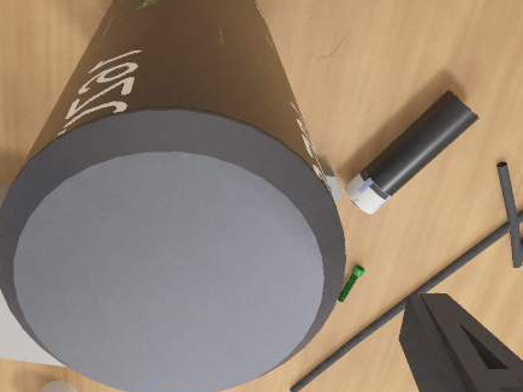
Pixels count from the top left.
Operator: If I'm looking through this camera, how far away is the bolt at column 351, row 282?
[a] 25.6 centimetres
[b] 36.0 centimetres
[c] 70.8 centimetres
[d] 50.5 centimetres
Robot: [a]
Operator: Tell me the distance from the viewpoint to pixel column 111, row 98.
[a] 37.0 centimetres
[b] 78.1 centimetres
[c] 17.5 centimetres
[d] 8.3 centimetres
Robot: [d]
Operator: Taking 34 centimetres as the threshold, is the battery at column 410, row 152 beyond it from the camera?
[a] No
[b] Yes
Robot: [a]
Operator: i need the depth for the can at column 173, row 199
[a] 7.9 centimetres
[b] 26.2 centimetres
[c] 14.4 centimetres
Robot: [a]
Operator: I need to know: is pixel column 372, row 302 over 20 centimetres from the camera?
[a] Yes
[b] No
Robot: [a]
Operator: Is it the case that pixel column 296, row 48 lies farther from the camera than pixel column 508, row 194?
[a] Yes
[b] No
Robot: [b]
